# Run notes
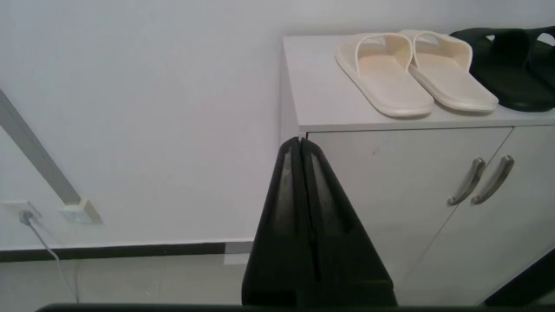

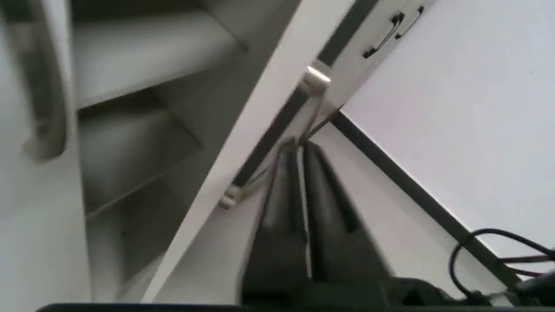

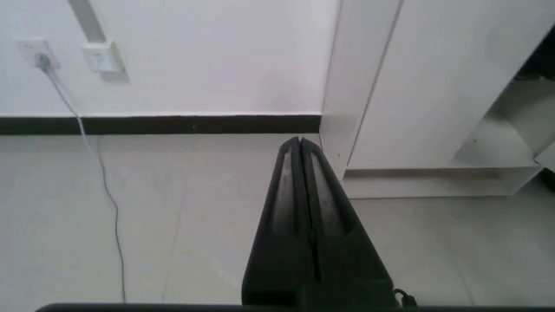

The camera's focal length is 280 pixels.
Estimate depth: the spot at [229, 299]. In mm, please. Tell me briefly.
Close to 643mm.
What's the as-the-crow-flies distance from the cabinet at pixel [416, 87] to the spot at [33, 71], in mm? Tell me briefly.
About 984mm.
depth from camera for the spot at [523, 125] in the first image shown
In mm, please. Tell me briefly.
Around 372mm.
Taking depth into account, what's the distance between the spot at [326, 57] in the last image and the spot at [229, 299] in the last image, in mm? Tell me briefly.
684mm
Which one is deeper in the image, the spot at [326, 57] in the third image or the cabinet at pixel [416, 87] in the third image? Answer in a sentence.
The spot at [326, 57] in the third image, it's more distant.
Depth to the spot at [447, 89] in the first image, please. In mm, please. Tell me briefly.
Roughly 371mm from the viewpoint.
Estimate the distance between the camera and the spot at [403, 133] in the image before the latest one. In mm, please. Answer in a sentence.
The spot at [403, 133] in the image before the latest one sits about 1317mm away.
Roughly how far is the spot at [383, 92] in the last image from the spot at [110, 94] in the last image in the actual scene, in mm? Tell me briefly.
About 772mm, straight-line.
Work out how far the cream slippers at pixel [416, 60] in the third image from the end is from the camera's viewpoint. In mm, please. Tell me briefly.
Close to 420mm.
